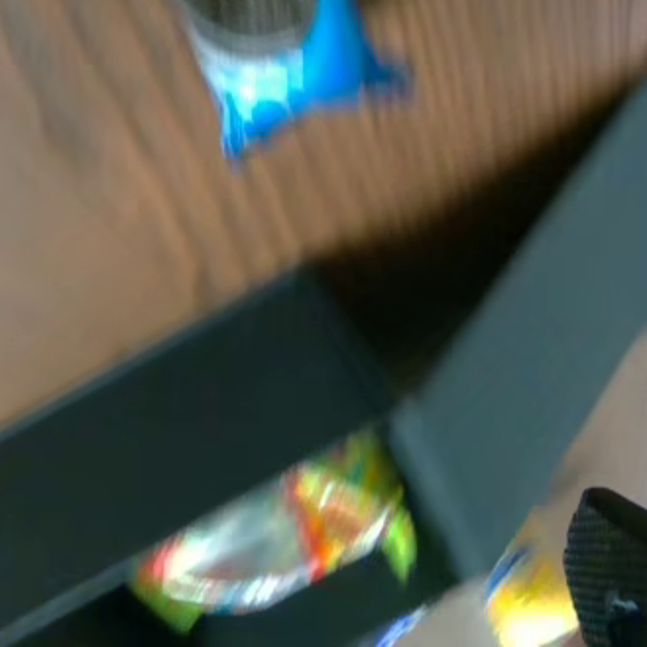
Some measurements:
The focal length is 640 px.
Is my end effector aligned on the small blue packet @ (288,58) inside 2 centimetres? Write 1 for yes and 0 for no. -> 0
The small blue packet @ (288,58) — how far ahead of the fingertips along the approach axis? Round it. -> 4 inches
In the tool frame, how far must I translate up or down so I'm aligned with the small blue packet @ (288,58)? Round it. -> up 2 inches
